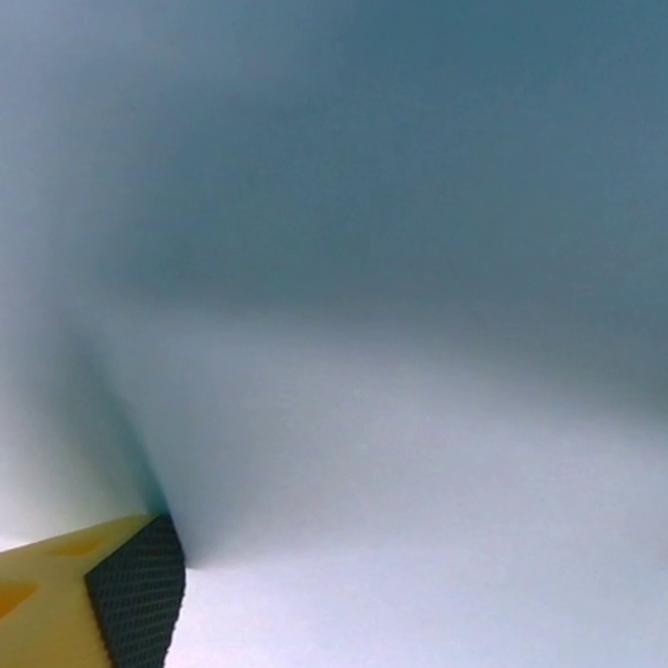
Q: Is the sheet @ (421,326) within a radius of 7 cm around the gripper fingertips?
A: yep
